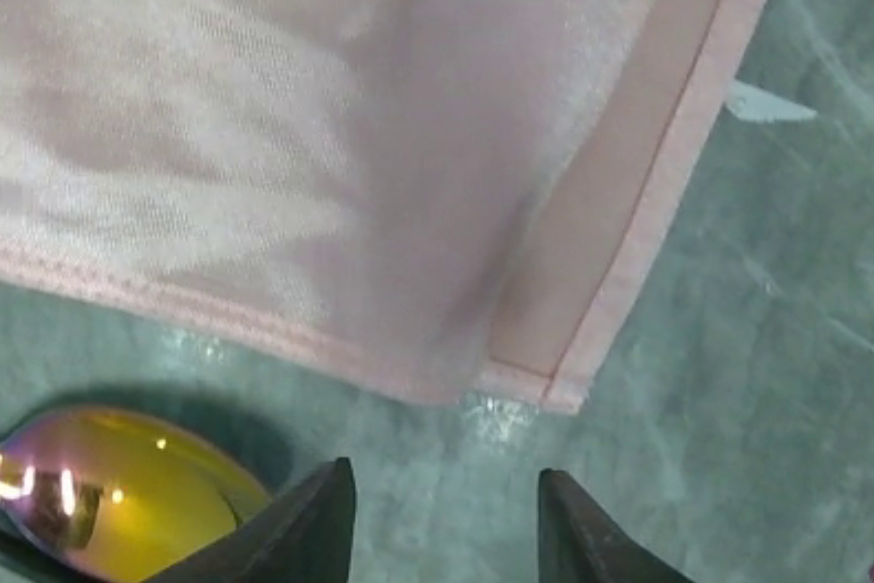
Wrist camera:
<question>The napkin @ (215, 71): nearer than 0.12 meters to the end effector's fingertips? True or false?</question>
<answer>True.</answer>
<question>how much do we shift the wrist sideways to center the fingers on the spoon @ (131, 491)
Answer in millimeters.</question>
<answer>62 millimeters to the left.</answer>
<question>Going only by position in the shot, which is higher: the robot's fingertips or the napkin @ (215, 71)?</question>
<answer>The napkin @ (215, 71).</answer>
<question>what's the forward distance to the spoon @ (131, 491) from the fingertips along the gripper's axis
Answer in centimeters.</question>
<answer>Approx. 0.9 centimeters.</answer>
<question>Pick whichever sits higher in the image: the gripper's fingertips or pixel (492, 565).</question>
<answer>The gripper's fingertips.</answer>
